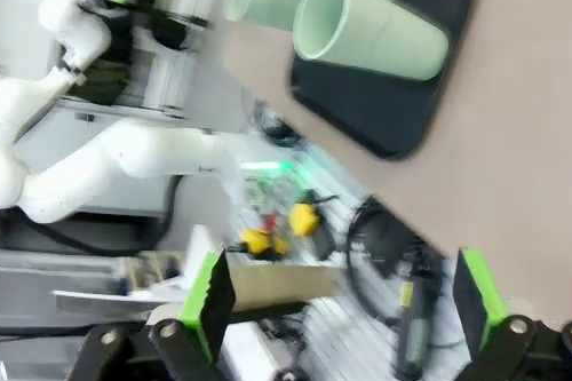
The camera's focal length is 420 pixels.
The real-world distance between the cup located at (347, 25) and the black rectangular plastic tray located at (384, 111) is approximately 19.3 centimetres.
From the image, the width of the cup located at (347, 25) is estimated at 7.5 centimetres.
From the camera's viewpoint, the closer of the cup located at (347, 25) and the black rectangular plastic tray is the cup.
The length of the cup located at (347, 25) is about 17.1 centimetres.
